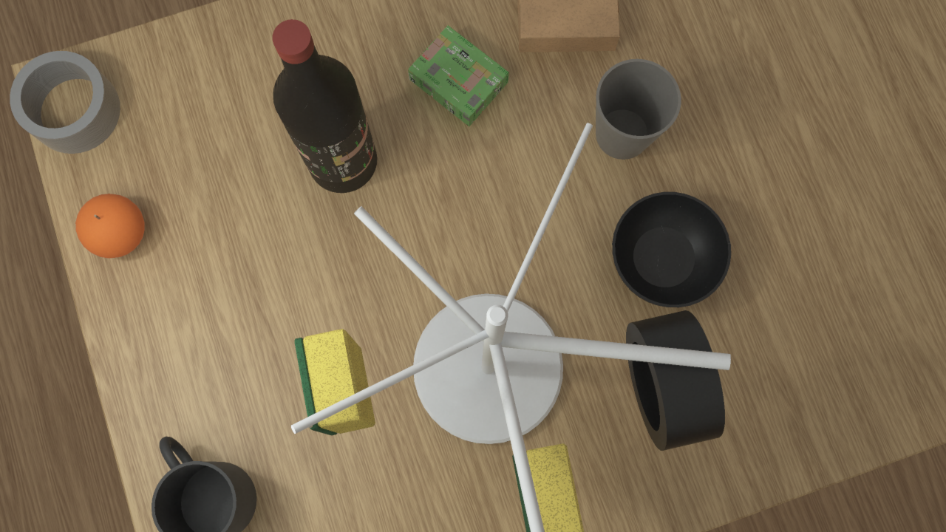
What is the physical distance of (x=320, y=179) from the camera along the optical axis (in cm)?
99.3

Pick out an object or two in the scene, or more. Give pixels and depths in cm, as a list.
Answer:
- sponge (333, 380): 66.0 cm
- bottle (322, 111): 82.4 cm

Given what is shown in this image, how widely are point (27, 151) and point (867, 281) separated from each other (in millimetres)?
1509

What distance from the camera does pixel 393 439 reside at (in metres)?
0.971

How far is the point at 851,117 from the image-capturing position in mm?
1045

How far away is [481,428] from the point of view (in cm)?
96.0

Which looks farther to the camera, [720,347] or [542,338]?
[720,347]

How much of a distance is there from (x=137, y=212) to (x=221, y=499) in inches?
12.08

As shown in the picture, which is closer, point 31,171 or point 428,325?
point 428,325

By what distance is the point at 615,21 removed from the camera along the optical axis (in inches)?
40.50

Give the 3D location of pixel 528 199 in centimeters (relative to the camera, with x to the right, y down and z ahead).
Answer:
(6.0, -7.2, 102.5)

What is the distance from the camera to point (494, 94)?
3.412ft

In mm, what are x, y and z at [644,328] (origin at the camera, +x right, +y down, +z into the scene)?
(139, 51, 770)

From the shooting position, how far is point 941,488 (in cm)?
166.9

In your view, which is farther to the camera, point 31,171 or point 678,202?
point 31,171

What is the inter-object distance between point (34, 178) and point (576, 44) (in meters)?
1.200

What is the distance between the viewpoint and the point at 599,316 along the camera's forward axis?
998 millimetres

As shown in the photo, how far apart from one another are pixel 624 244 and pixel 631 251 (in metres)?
0.014
